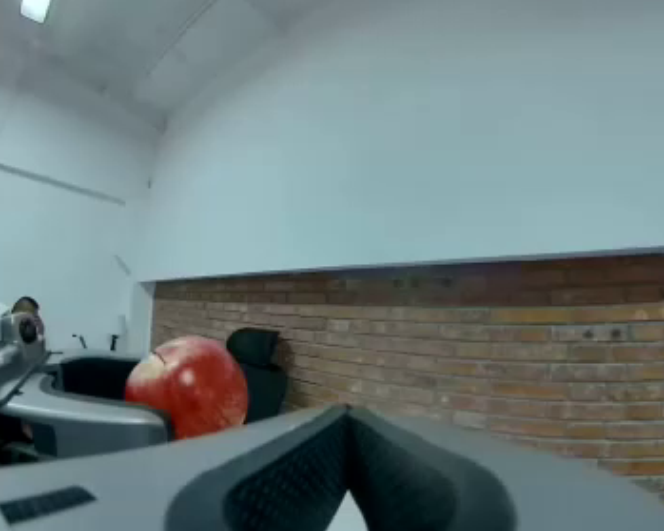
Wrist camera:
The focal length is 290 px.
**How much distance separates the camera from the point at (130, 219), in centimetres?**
222.1 cm

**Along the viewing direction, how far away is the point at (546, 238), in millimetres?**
643 mm

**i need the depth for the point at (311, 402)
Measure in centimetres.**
116.5 cm

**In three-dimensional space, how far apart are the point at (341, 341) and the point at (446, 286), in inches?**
18.5 in

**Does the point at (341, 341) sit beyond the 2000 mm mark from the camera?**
no

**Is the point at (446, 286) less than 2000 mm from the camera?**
yes

